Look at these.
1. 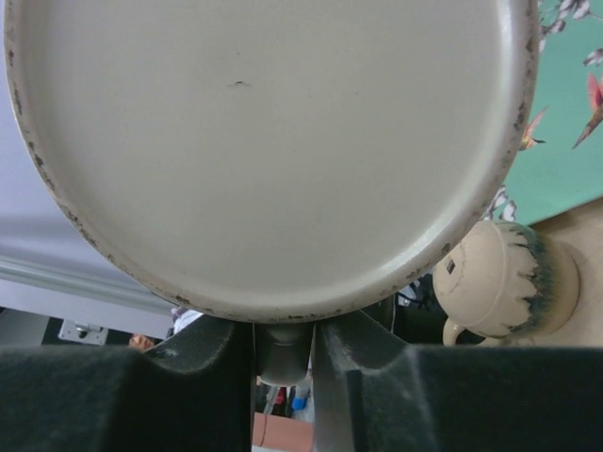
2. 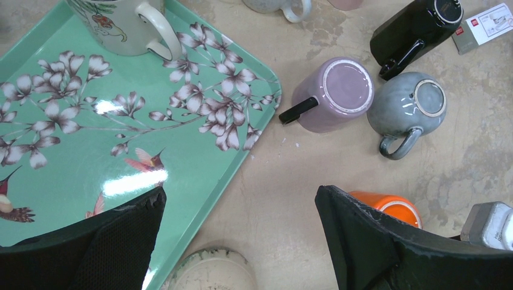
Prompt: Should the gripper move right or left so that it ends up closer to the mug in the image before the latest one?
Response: Right.

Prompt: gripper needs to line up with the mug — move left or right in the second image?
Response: Right.

